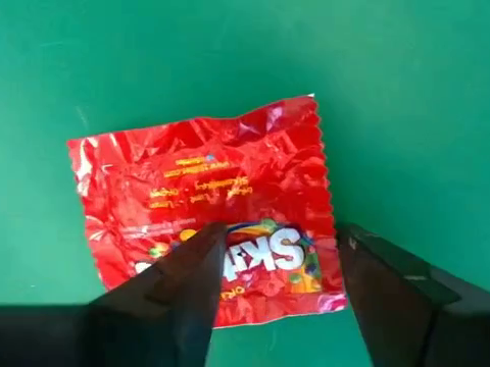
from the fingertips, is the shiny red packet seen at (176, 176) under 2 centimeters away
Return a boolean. false
